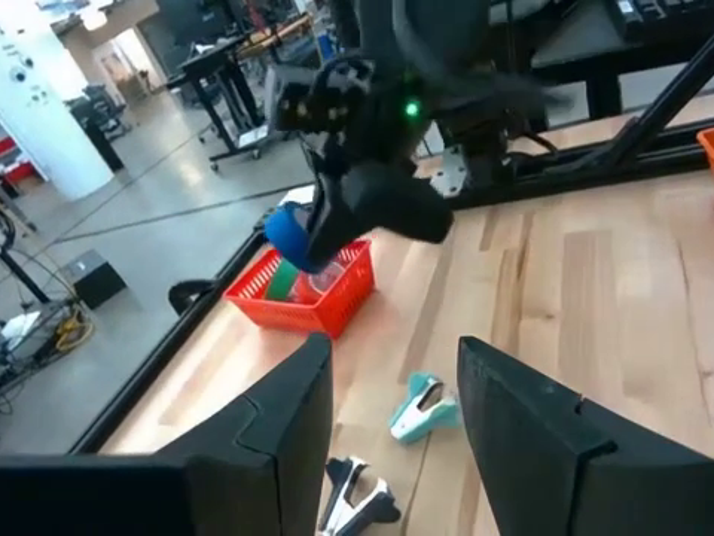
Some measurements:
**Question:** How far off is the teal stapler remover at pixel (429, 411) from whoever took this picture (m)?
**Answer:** It's 0.357 meters away.

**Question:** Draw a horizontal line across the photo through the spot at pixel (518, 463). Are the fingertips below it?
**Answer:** No.

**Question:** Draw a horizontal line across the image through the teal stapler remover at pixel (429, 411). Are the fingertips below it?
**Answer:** No.

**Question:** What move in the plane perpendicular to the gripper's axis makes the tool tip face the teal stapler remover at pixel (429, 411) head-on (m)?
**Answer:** Roughly 0.046 meters right and 0.163 meters down.

